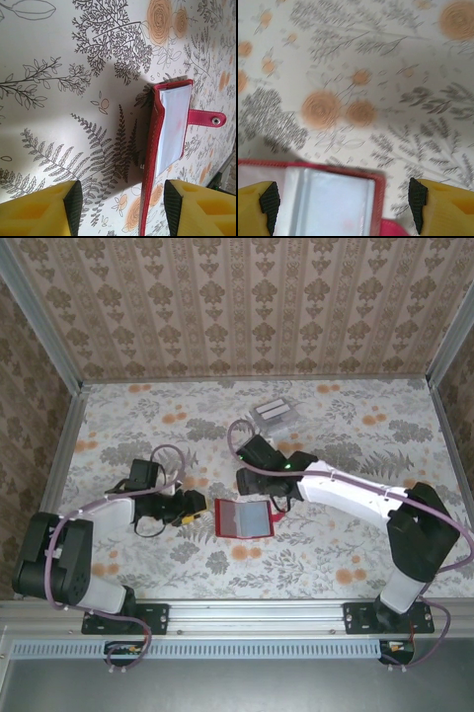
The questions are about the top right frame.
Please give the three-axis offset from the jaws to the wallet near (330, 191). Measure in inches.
left: 0.4, then down: 3.0, then forward: 2.8
